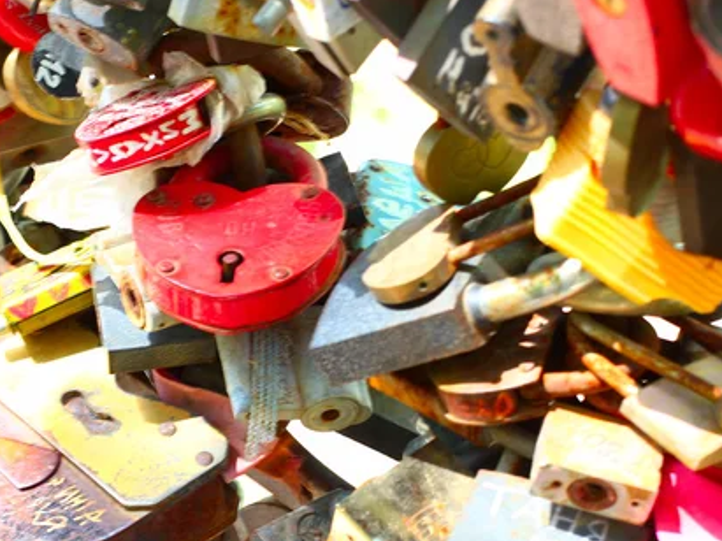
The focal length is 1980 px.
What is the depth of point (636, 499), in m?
0.488
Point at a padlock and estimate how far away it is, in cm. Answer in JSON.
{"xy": [57, 478], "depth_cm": 60.2}
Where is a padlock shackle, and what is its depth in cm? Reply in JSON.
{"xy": [640, 355], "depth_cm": 49.3}
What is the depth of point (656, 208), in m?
0.450
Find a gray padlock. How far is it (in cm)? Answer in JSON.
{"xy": [141, 341], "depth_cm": 58.6}
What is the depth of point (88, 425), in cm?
61.5
